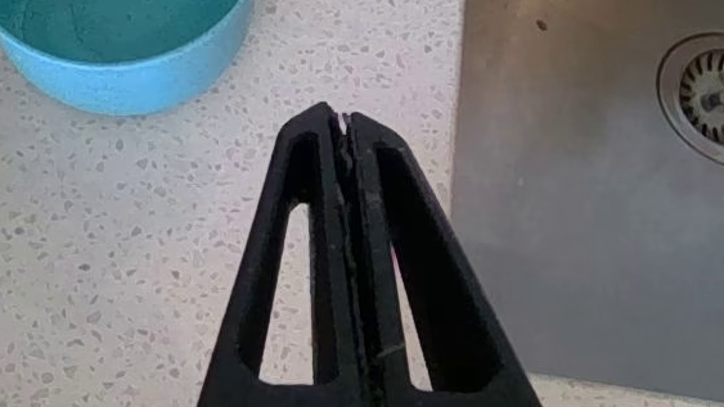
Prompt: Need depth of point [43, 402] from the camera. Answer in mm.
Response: About 273 millimeters

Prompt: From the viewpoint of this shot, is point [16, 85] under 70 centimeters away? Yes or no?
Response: Yes

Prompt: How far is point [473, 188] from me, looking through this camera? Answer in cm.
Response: About 46.1 centimeters

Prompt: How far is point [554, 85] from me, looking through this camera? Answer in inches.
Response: About 19.5 inches

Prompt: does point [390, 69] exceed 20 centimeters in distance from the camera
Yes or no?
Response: Yes

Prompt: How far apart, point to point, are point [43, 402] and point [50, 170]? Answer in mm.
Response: About 88 millimeters

